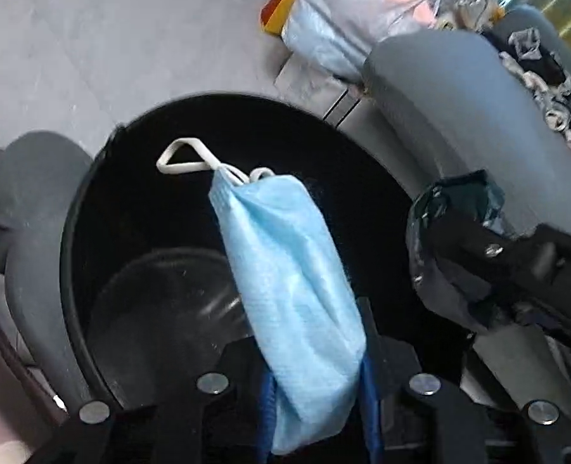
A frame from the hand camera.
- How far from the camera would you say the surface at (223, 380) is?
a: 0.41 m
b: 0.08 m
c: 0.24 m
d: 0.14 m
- b
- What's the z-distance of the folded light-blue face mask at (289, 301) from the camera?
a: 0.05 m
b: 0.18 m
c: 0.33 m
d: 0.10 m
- d
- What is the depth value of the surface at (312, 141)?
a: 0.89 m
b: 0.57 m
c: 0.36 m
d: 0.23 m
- d
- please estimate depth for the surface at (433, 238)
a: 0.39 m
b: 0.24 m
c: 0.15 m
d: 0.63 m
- c
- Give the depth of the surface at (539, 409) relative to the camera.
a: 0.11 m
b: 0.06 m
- b
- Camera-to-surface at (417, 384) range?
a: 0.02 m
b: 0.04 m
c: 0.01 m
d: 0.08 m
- d
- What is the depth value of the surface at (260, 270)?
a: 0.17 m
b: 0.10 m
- b
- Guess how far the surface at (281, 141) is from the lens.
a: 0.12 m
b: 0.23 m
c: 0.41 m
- b
